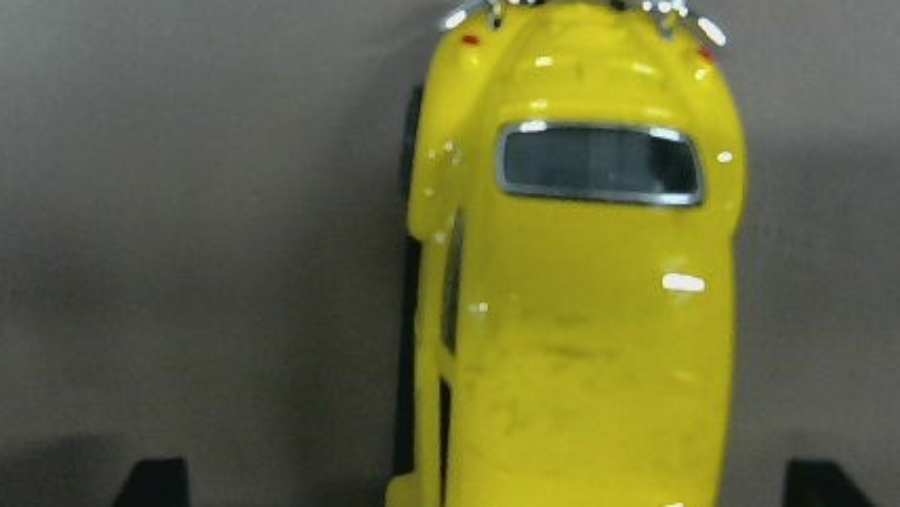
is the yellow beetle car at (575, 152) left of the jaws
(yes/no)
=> No.
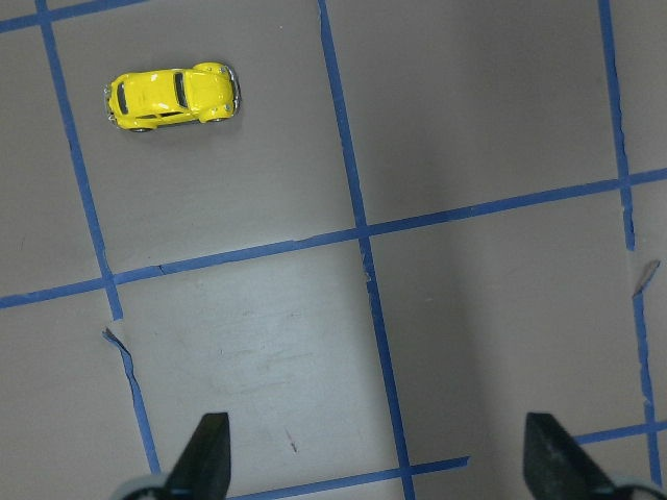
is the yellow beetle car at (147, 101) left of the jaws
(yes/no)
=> Yes.
